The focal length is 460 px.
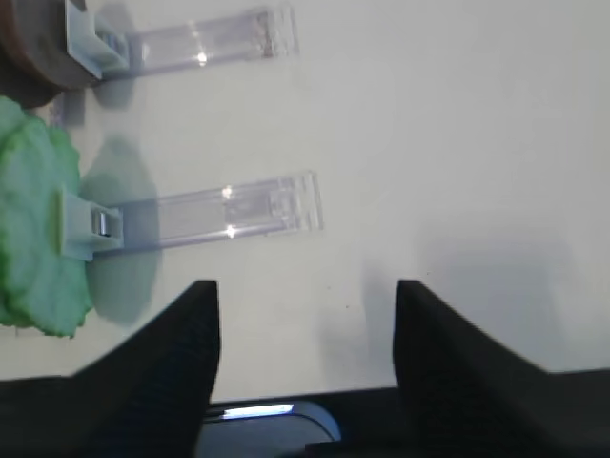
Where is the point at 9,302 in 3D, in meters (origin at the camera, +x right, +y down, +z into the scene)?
(-0.133, 0.039, 0.209)

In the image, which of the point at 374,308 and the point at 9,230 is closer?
the point at 9,230

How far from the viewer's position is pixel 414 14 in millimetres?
321

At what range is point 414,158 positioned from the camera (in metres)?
0.298

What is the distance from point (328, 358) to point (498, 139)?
0.566 ft

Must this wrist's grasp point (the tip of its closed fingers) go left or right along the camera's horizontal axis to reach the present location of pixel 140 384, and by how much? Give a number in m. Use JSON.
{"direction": "left", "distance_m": 0.025}

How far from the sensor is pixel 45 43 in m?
0.268

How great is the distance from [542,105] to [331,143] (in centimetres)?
13.6

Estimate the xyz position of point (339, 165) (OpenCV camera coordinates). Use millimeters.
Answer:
(21, -32, 301)

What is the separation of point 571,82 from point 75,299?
32.9 centimetres

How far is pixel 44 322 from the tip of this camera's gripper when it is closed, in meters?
0.167

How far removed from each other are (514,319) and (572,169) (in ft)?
0.325

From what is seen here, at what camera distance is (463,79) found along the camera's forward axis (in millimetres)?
307

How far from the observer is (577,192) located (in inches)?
11.19

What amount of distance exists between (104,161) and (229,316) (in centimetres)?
13.7

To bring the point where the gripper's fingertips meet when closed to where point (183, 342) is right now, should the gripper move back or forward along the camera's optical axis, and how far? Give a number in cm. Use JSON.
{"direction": "back", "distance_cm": 3.1}

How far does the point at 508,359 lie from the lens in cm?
8.1

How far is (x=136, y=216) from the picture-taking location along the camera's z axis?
0.307m

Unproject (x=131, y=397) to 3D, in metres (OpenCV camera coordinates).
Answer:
(-0.025, 0.026, 0.068)

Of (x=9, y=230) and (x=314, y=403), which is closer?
(x=9, y=230)

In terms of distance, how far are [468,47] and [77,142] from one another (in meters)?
0.273

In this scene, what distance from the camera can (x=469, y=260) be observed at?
281 mm

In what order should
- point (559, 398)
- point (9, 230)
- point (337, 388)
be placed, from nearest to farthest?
point (559, 398), point (9, 230), point (337, 388)

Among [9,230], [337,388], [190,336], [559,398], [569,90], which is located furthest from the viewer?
[569,90]

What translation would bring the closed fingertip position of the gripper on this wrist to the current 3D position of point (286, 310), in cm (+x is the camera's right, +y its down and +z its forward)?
(-1.3, 3.4, 16.3)

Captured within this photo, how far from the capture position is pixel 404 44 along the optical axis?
31.6 centimetres
